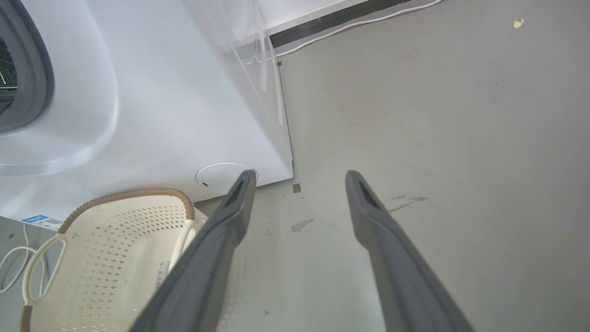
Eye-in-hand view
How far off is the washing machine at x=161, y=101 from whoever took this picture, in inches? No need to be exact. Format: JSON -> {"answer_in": 10}
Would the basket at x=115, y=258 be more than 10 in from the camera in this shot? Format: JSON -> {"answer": true}
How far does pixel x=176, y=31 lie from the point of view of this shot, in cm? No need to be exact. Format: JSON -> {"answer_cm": 20}
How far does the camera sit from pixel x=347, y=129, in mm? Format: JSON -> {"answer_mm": 518}
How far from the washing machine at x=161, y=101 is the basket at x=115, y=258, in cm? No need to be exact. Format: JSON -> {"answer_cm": 41}
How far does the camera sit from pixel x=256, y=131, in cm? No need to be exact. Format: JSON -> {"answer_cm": 32}
